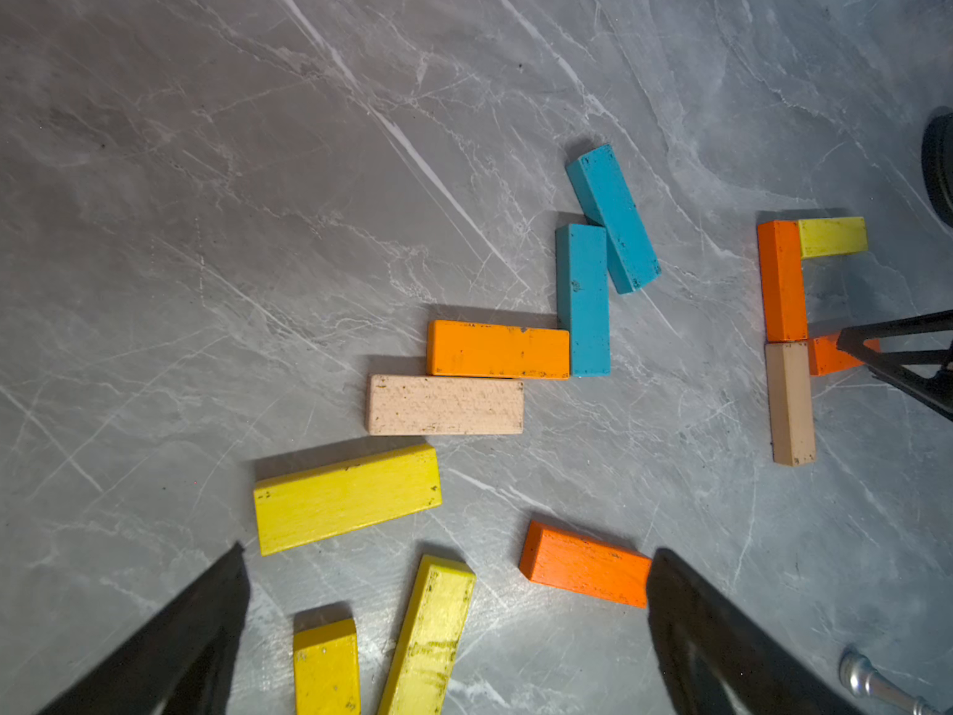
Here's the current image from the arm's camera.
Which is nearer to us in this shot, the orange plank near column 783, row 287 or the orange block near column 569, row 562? orange block
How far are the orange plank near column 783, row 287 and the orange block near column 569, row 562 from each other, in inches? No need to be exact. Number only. 10
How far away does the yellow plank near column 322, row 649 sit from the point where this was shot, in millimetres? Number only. 195
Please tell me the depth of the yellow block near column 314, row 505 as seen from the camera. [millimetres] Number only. 196
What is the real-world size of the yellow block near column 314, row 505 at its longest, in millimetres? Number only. 87
